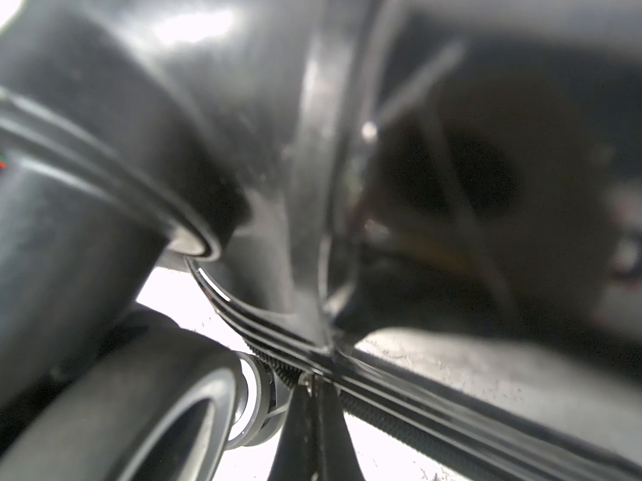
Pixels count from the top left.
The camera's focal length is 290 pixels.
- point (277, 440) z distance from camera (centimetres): 21
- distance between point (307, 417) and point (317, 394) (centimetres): 1
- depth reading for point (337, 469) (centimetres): 6
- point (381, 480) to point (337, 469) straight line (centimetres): 17
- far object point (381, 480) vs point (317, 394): point (381, 480)
